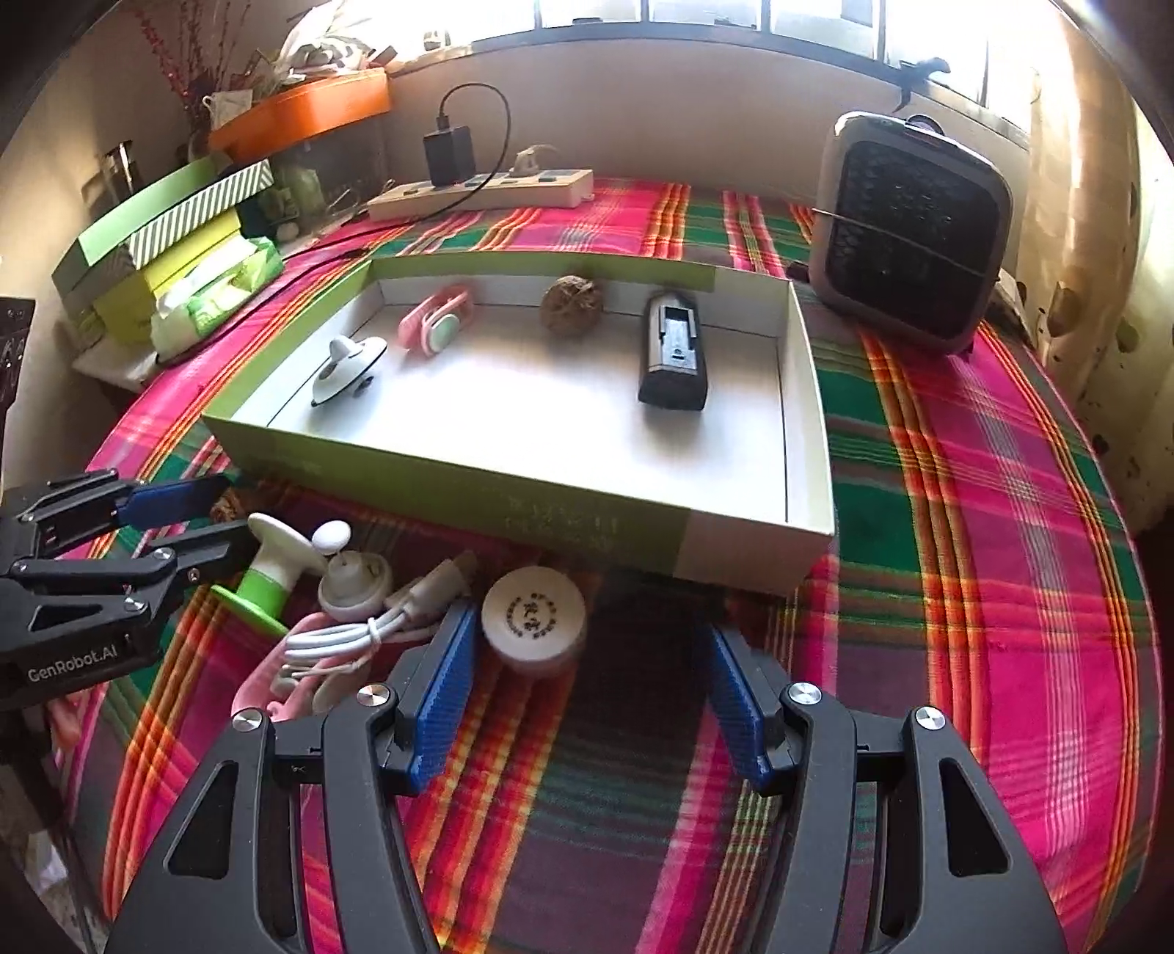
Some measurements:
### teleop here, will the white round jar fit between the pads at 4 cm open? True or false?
True.

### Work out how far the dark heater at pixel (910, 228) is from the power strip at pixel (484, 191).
Approximately 38 cm.

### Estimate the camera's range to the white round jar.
Approximately 11 cm.

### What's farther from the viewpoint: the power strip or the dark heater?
The power strip.

